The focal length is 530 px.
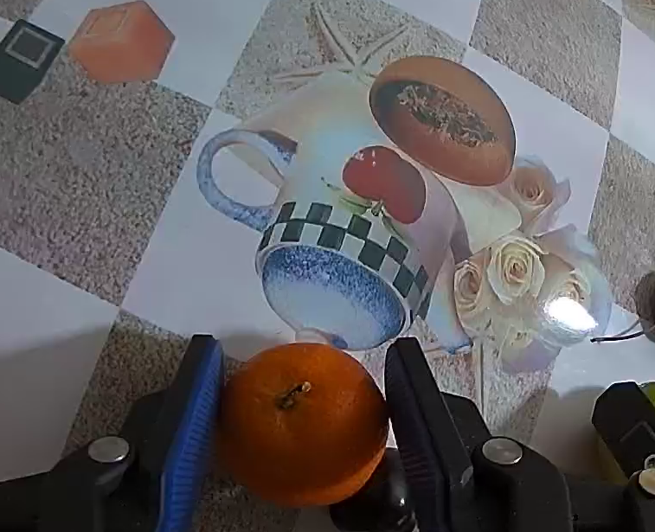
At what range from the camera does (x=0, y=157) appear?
126 mm

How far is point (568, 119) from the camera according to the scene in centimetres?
17.7

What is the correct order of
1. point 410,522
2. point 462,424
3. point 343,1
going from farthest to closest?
point 343,1
point 410,522
point 462,424

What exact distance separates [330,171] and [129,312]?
6.9cm

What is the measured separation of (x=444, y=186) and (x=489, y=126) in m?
0.028

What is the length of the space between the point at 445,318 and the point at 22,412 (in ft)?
0.405

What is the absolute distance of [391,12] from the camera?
162mm

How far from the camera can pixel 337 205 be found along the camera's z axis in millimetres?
151

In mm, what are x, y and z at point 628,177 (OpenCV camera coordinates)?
(118, -31, 182)

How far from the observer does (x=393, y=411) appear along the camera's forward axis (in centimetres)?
11.2

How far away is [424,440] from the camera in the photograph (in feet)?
0.280

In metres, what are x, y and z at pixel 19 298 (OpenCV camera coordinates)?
(-0.082, 0.010, 0.125)

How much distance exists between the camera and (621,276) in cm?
17.8

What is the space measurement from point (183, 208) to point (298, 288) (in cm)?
3.8

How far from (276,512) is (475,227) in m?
0.104

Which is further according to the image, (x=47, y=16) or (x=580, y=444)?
(x=580, y=444)

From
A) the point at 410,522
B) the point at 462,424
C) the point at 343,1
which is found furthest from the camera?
the point at 343,1

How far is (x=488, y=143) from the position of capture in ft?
0.547

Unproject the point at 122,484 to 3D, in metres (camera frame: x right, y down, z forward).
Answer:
(-0.031, 0.035, 0.073)

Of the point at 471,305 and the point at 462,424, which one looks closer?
the point at 462,424

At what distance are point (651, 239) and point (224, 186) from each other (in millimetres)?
162

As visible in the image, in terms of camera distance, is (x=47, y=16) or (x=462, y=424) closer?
(x=462, y=424)

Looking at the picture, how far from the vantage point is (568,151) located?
175mm
